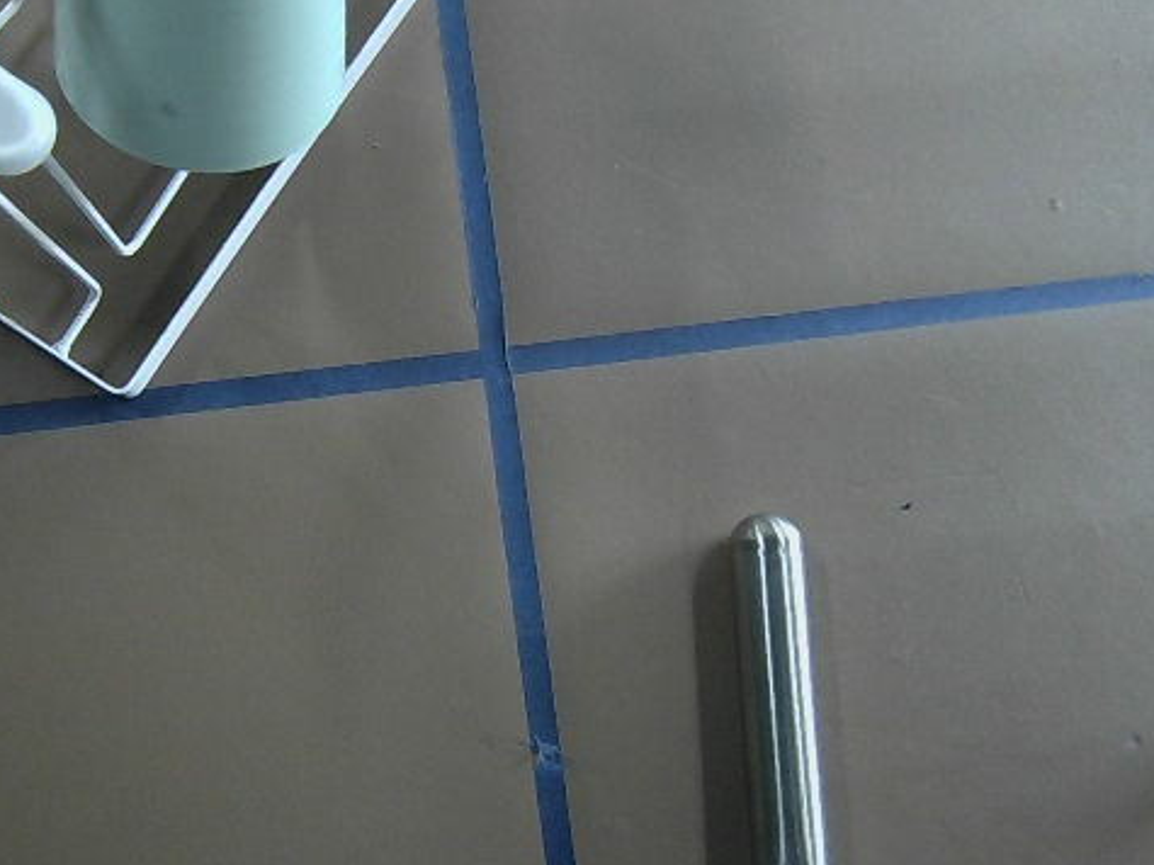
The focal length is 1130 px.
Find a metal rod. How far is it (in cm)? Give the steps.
Pixel: (773, 586)
Opposite edges: (751, 782), (819, 777)
Apparent size = √((819 - 751)² + (782 - 777)²) = 68 px
Real size ≈ 2.2 cm
Distance = focal length × real size / apparent size = 1130 × 2.2 / 68 = 36.6 cm
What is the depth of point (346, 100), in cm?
38.6
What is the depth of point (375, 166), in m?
0.386
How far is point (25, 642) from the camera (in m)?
0.370
